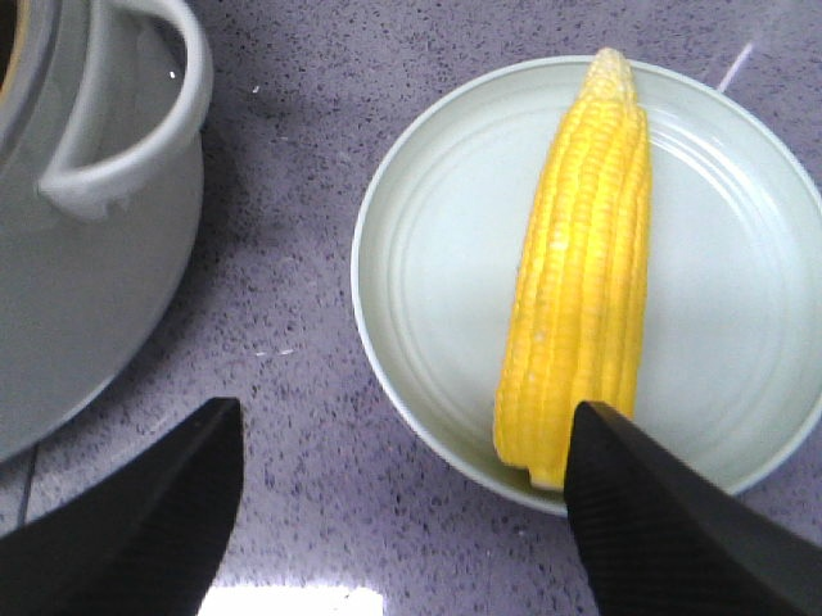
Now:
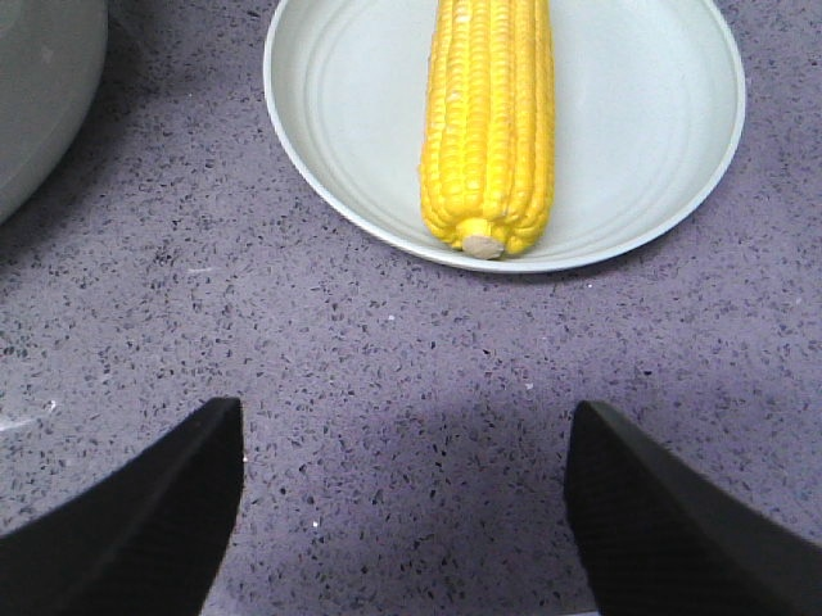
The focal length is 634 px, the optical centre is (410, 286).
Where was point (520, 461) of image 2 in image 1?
out of view
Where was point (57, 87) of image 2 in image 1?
[154, 271]
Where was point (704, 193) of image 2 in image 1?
[784, 454]
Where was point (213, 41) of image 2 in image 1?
[302, 185]
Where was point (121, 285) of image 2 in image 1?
hidden
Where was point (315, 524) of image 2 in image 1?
out of view
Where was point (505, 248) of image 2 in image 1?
hidden
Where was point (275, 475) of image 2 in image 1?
out of view
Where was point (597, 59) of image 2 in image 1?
[693, 248]
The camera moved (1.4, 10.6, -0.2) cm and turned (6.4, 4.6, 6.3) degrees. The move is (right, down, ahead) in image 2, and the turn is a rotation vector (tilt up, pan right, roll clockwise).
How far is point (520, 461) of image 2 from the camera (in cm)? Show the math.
In image 1: out of view, so can't triangulate
Depth ≈ 21.8 cm
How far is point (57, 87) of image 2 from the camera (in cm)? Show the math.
In image 1: (154, 271)
Lens distortion: small
Corrected for the turn = (154, 271) rotated by (-6.4, -4.6, -6.3) degrees = (95, 375)
Parallax in y = 375 − 87 = 288 px
Pixels from centre = 375 − 286 = 89 px
Depth = (focal length × move down − pixels from centre × move ahead) ÷ parallax = (634 × 10.6 − 89 × (-0.2)) ÷ 288 = (6720.4 − (-17.8)) ÷ 288 = 6738.2 ÷ 288 = 23.4 cm
